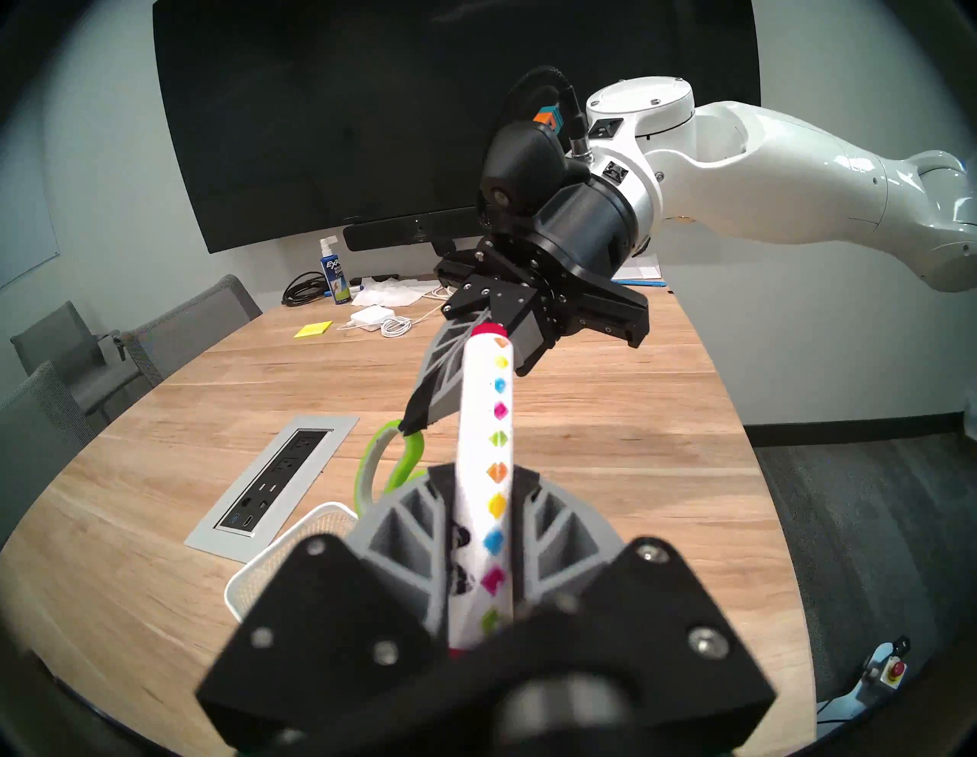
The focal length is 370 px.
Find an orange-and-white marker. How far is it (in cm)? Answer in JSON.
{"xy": [479, 592], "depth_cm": 9.2}
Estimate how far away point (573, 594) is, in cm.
6.7
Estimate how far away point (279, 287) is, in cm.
133.1
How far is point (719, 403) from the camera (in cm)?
45.7
